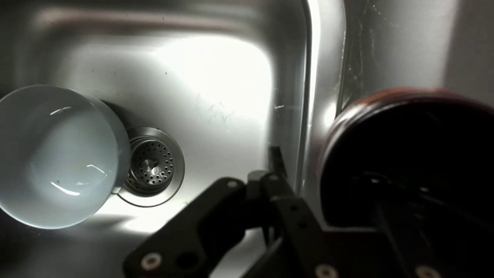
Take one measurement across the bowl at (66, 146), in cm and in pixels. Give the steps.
Actual size ≈ 17.5 cm
Edges: (65, 88), (65, 227)
Size in pixels = 227 - 88 = 139 px
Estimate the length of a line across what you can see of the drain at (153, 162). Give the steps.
Actual size ≈ 11.5 cm
Edges: (147, 206), (159, 129)
Size in pixels = √((159 - 147)² + (206 - 129)²) = 78 px
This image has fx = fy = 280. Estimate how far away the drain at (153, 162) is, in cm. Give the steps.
Distance = focal length × actual size / size in pixels = 280 × 11.5 / 78 = 41.3 cm
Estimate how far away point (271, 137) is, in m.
0.39
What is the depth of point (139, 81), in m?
0.40
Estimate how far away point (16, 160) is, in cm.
39.4
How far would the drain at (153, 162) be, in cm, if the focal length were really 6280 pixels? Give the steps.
Distance = focal length × actual size / size in pixels = 6280 × 11.5 / 78 = 925.9 cm
